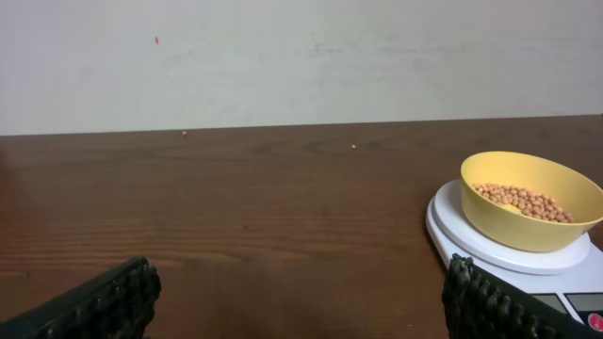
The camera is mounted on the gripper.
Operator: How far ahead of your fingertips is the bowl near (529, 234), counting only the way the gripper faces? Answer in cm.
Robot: Around 14 centimeters
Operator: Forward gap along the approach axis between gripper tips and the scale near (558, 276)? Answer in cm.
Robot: Around 13 centimeters
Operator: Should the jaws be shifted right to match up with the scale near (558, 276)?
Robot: Yes
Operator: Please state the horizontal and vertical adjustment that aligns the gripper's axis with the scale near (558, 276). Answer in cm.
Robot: 23 centimeters right; 13 centimeters down
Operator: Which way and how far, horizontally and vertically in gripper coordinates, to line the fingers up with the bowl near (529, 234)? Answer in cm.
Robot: 19 centimeters right; 9 centimeters down
